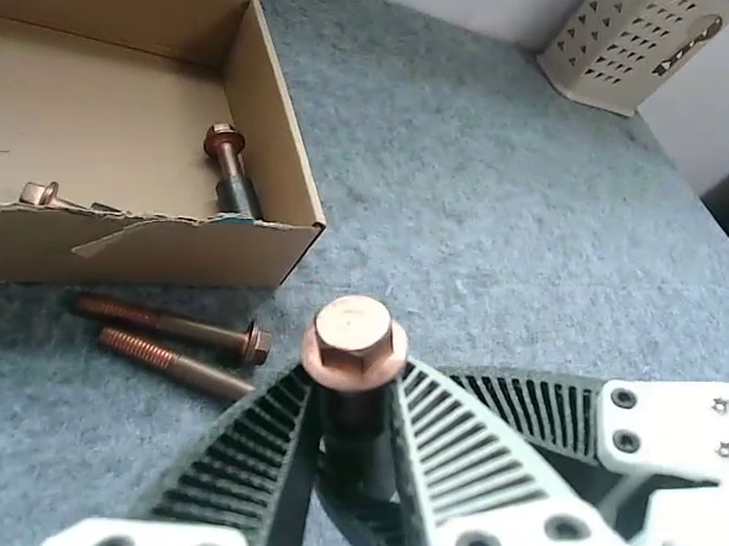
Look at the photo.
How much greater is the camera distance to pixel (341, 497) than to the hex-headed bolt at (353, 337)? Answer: 22 millimetres
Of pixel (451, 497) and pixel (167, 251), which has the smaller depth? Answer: Pixel (451, 497)
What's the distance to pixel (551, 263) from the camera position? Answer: 398 millimetres
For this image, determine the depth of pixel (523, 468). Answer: 87 millimetres
